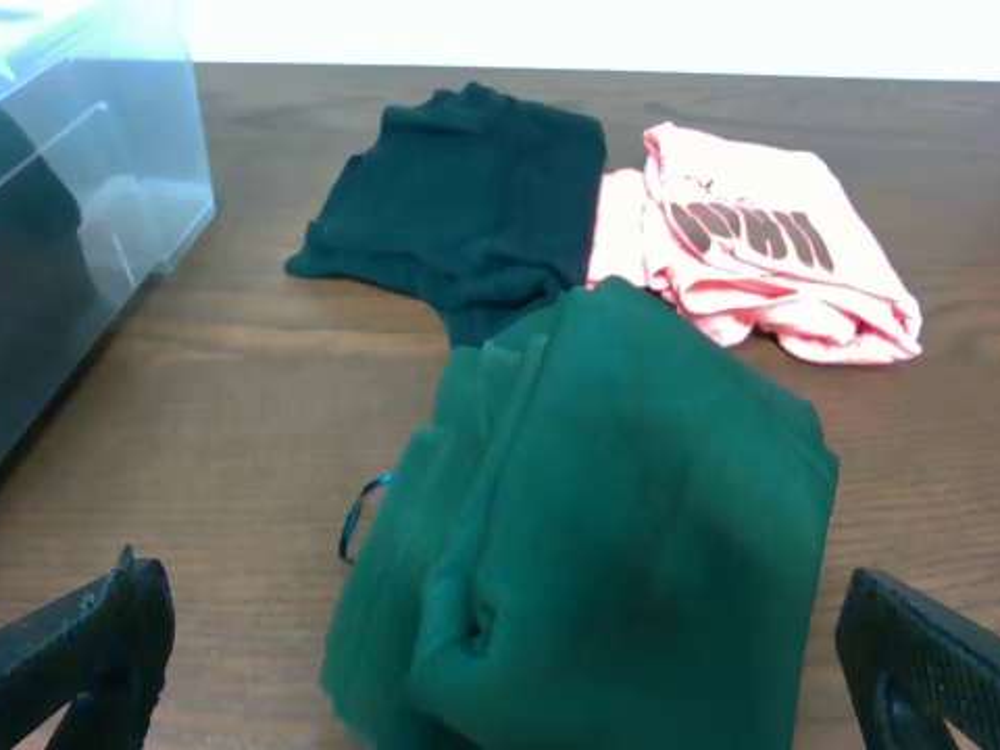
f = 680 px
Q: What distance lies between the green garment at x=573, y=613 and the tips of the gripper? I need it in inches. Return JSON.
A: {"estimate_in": 3.2}
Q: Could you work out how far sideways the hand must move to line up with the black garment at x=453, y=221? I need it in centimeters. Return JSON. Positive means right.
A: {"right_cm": -3.0}
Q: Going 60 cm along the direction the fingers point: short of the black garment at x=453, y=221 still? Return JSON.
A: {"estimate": false}
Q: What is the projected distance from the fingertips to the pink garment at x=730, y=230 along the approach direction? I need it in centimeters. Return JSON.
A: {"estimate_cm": 25.1}
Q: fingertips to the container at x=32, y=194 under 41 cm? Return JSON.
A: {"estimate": true}
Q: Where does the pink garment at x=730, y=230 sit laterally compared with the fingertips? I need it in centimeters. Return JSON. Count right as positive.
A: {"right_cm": 10.6}
